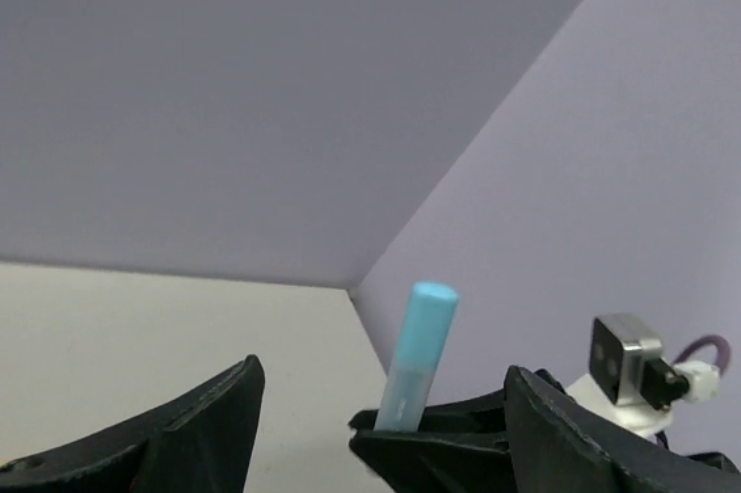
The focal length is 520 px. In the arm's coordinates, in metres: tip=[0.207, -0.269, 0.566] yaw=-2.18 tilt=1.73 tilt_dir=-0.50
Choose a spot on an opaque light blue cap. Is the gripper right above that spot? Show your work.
Opaque light blue cap: pixel (434, 303)
Going straight down, the gripper lands: below the picture
Gap right in the picture: about 0.041 m
Gap up in the picture: about 0.091 m
Picture right, in the arm's axes = (cos(yaw), sin(yaw)) = (cos(-2.18), sin(-2.18)) = (-0.572, -0.820)
Picture up, in the arm's axes = (-sin(yaw), cos(yaw)) = (0.820, -0.572)
Move = gap right * picture right + gap up * picture up = 0.041 * (-0.572, -0.820) + 0.091 * (0.820, -0.572) = (0.051, -0.086) m
New position = tip + move = (0.207, -0.269) + (0.051, -0.086) = (0.258, -0.355) m
Distance to move = sqrt(0.051^2 + (-0.086)^2) = 0.100 m
Lined up (within 0.02 m)? 0.100 >= 0.02, so no
